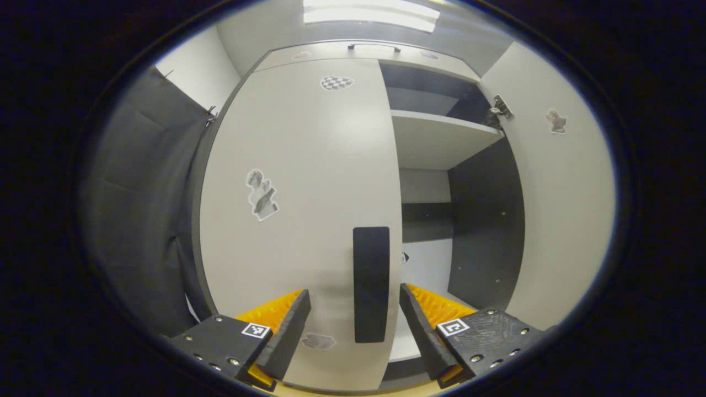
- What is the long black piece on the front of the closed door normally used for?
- It is a handle for pulling the door open.
- How much depth separates the spot at column 491, row 257 from the spot at column 447, row 212?
- 192 millimeters
- Any idea how far the shoe cabinet at column 430, row 138 is from the spot at column 359, row 241?
- 291 millimeters
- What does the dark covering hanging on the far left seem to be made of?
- Black fabric.
- Quick one: the spot at column 362, row 327 or the spot at column 268, row 149, which is farther out from the camera?
- the spot at column 268, row 149
- How much farther than the spot at column 359, row 241 is the shoe cabinet at column 430, row 138 from the camera?
- 169 millimeters
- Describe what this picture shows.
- A wide-angle view from a gripper shows a pale cabinet with its left door closed and its right door open, revealing shelves inside.
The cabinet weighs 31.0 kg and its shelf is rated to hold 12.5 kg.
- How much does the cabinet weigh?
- The cabinet weighs 31.0 kg.
